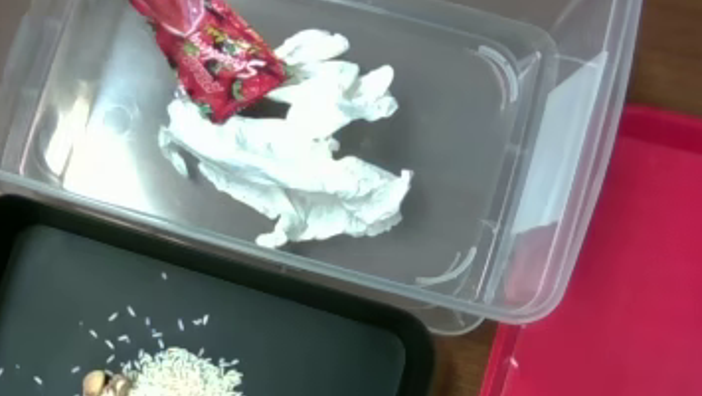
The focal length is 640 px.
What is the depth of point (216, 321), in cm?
38.0
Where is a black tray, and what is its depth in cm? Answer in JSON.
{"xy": [54, 270], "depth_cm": 39.3}
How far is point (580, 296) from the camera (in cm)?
36.2
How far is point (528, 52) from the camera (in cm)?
37.5
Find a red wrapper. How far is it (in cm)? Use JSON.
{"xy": [230, 70], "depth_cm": 36.4}
